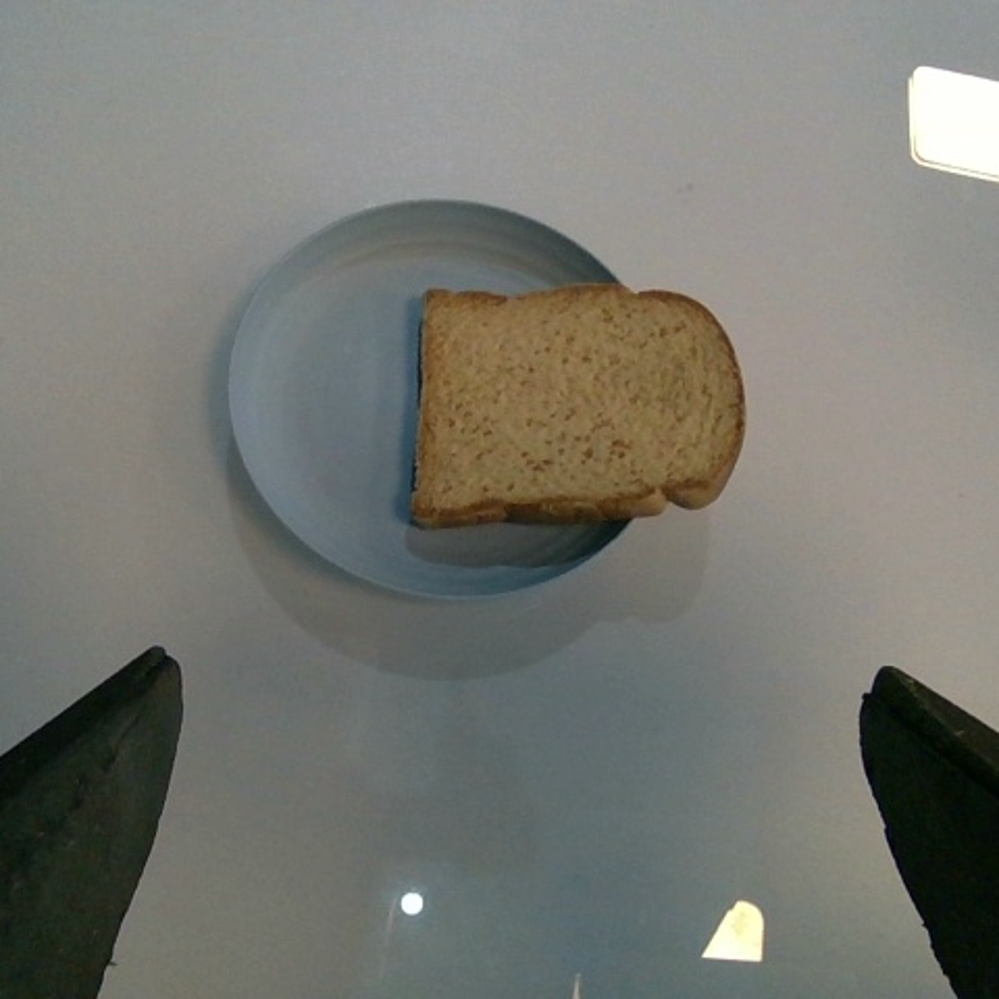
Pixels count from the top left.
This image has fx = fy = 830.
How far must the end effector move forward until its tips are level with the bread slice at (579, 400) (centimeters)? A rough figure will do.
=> 26
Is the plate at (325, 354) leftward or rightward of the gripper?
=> left
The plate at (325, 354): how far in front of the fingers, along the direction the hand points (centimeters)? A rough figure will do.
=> 30
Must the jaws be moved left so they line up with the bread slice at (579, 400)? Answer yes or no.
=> no
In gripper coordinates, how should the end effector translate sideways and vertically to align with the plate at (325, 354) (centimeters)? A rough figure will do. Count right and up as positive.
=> [-6, -6]
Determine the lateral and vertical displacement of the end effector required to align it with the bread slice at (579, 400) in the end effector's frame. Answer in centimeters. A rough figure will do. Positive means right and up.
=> [5, -7]
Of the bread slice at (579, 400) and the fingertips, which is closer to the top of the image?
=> the bread slice at (579, 400)
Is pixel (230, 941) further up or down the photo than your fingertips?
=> down
